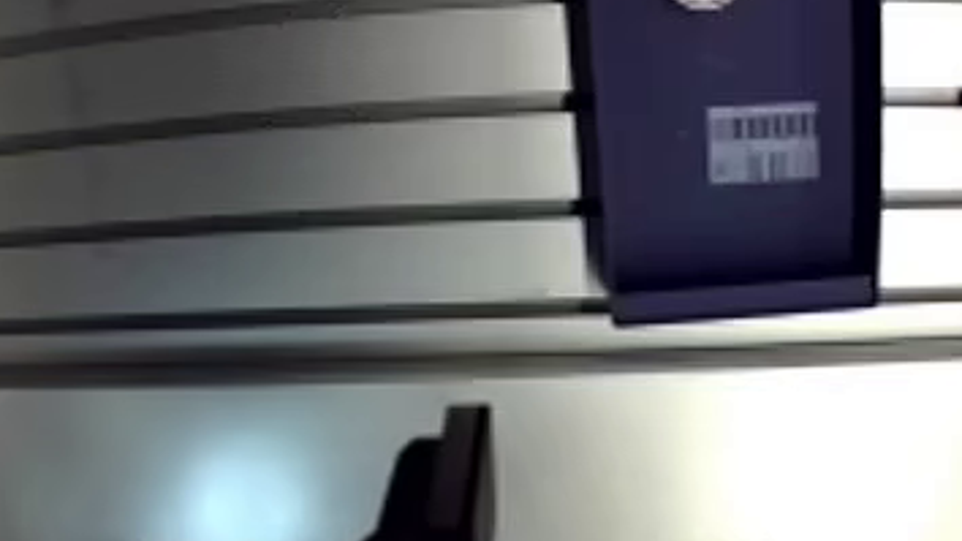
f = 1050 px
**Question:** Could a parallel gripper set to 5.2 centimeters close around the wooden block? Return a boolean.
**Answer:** I can't tell, because I don't see any wooden block.

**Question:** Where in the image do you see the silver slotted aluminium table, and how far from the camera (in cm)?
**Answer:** 235,218, 49.1 centimeters

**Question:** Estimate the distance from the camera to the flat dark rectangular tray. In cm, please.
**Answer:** About 46.4 centimeters.

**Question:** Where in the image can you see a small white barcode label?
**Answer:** 764,140

